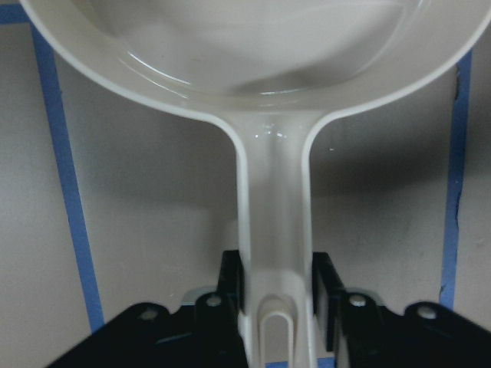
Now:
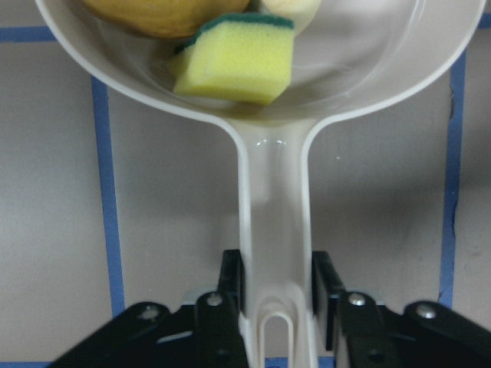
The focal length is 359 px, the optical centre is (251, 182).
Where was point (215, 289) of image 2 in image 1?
on the gripper
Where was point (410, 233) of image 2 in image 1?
[411, 226]
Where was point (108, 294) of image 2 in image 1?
[85, 304]
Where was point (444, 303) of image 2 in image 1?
[445, 300]
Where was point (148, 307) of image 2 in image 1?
on the gripper
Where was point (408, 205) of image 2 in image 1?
[409, 197]
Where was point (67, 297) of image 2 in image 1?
[39, 310]
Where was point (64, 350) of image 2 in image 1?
[41, 365]
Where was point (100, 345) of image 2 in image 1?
on the gripper
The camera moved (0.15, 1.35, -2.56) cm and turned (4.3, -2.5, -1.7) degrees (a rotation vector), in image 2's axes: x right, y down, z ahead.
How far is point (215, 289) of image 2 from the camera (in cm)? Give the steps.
Same point in image 1: it moves with the camera, so can't triangulate
Depth ≈ 11.9 cm
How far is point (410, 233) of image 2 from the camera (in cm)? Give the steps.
Same point in image 1: (411, 226)
Lens distortion: small
Without the rotation = (411, 226) rotated by (-4.3, 2.5, 1.7) degrees = (431, 260)
Parallax in y = 260 - 233 = 27 px
Pixels from centre = 260 - 182 = 78 px
Depth = (focal length × move down - pixels from centre × move ahead) / parallax = (359 × 1.35 - 78 × (-2.56)) / 27 = (484.65 - (-199.68)) / 27 = 684.33 / 27 = 25.3 cm
